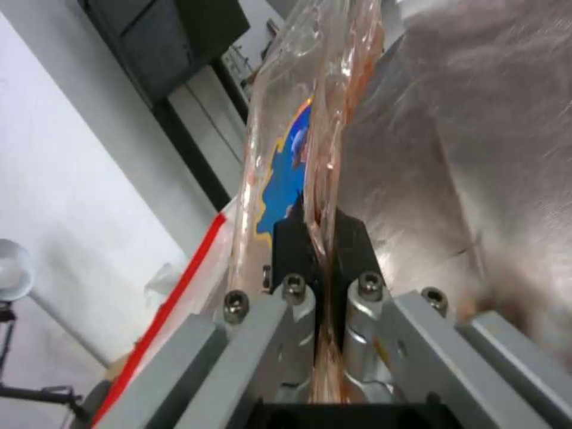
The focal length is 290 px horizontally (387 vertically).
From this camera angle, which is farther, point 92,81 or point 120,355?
point 120,355

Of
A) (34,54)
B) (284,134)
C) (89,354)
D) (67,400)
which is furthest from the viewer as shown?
(89,354)

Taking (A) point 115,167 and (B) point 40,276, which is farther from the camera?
(B) point 40,276

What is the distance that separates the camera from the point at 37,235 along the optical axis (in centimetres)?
82.9

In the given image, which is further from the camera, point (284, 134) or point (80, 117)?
point (80, 117)

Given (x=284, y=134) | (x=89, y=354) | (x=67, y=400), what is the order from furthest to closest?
1. (x=89, y=354)
2. (x=67, y=400)
3. (x=284, y=134)

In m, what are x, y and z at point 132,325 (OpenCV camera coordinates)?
(-0.519, 0.273, 0.965)

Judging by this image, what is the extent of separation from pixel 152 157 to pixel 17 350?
696 millimetres

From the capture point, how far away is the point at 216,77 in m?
1.257

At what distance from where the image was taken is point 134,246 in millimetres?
819

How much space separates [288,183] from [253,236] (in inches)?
1.09

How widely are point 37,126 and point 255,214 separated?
0.801m

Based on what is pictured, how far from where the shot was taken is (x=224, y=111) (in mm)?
1218

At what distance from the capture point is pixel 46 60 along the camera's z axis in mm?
635

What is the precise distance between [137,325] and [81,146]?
1.575 ft

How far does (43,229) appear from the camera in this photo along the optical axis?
0.819 metres

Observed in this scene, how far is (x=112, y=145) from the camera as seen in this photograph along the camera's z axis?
718 mm

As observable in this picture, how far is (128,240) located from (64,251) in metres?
0.218

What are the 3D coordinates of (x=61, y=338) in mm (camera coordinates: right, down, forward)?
(-760, 307, 962)

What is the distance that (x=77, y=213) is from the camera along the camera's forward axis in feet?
2.574

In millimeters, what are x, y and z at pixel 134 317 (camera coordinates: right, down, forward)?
(-502, 249, 946)

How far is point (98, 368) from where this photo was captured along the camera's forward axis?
3.375ft

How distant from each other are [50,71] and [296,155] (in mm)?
759
